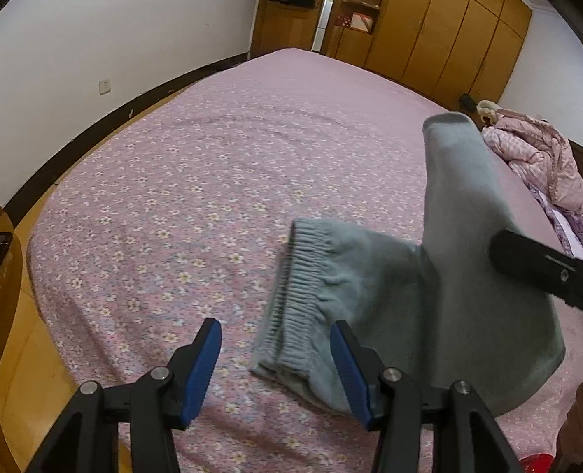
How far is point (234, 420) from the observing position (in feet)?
0.486

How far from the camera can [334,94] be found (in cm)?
67.4

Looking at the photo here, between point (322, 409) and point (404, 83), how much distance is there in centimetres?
312.4

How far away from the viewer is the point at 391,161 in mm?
460

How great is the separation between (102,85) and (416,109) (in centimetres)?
167.8

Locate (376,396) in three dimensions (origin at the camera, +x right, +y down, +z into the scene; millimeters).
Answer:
(28, 50, 65)

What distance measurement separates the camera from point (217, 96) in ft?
1.626

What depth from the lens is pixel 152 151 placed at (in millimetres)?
325

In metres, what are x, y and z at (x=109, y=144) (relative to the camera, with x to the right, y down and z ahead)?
(-0.301, -0.166, 0.322)

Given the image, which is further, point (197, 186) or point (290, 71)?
point (290, 71)

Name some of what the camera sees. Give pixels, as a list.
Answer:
- pants [371,292]

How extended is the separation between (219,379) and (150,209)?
198 millimetres

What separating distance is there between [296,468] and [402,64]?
3.189m

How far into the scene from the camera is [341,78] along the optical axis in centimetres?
89.5

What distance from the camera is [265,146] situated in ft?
1.262

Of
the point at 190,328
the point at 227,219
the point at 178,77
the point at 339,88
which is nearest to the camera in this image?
the point at 190,328

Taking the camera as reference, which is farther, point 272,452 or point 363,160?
point 363,160

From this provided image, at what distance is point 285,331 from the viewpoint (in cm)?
18.1
